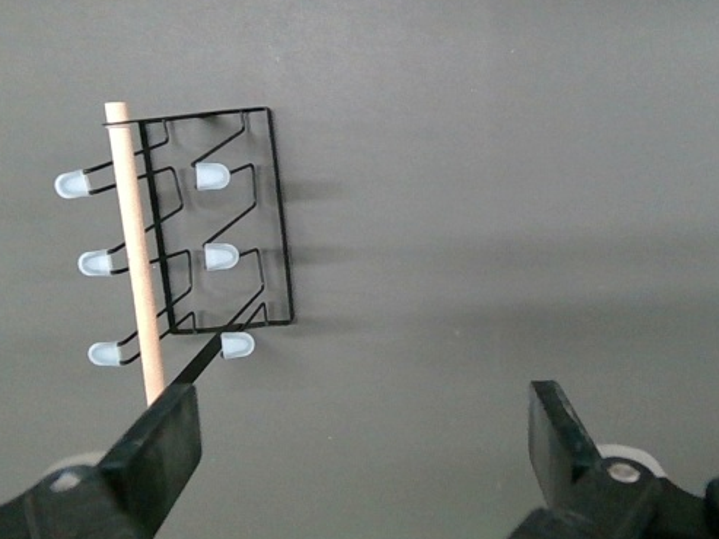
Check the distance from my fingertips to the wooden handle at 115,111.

32.3 centimeters

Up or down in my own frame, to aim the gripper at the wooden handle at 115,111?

up

